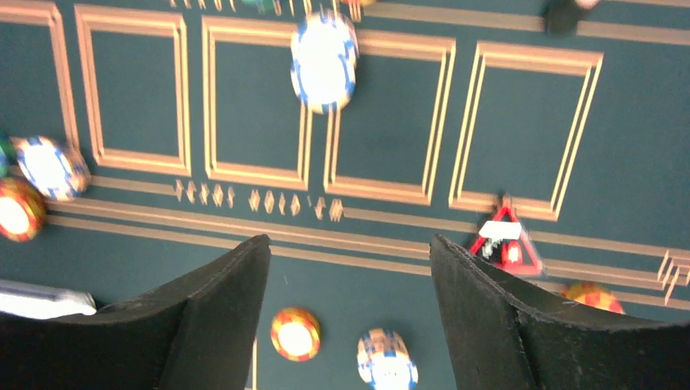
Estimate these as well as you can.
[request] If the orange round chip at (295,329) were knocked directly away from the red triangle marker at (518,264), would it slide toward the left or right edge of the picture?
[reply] Left
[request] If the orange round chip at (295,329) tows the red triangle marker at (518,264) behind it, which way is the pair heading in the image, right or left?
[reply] Left
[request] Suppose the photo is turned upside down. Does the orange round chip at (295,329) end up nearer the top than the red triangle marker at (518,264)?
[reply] Yes
